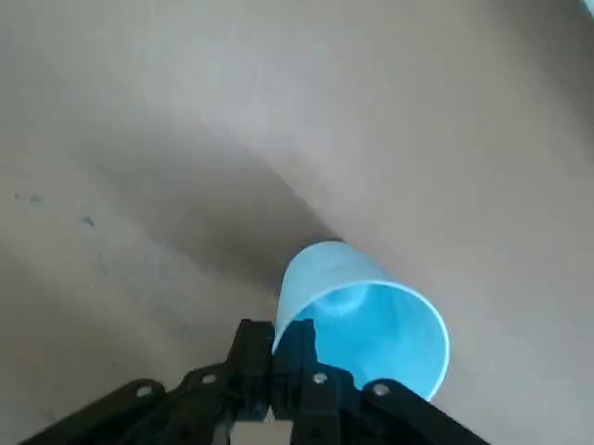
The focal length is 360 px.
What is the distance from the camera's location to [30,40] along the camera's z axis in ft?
0.652

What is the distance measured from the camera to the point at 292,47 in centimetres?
21.2

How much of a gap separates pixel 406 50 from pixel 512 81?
0.241ft

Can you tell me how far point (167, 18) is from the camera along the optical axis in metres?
0.203

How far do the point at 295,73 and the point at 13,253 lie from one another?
0.666 ft

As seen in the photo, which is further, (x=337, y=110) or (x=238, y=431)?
(x=238, y=431)

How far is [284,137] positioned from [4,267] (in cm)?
18.9

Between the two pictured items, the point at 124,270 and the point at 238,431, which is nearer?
the point at 124,270

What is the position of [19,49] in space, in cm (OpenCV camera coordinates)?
(-15.6, -9.9, 19.9)

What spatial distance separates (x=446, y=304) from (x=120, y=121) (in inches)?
9.52

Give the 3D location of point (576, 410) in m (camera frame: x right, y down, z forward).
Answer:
(0.214, 0.142, 0.275)

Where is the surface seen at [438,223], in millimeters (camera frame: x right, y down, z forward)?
(92, -2, 239)

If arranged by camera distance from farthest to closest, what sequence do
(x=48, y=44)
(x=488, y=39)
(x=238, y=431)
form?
(x=238, y=431) → (x=488, y=39) → (x=48, y=44)

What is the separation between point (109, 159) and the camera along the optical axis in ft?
0.698

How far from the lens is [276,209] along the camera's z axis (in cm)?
22.7

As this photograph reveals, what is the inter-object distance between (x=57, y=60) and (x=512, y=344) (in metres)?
0.349

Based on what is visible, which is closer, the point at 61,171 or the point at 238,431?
the point at 61,171

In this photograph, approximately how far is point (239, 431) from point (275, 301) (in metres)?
0.099

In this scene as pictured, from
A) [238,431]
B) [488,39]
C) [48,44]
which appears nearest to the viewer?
[48,44]

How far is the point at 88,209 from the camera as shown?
0.710 feet

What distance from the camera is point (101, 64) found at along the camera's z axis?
0.669ft

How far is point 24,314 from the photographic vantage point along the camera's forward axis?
0.223 m

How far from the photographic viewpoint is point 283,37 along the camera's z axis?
0.691 ft
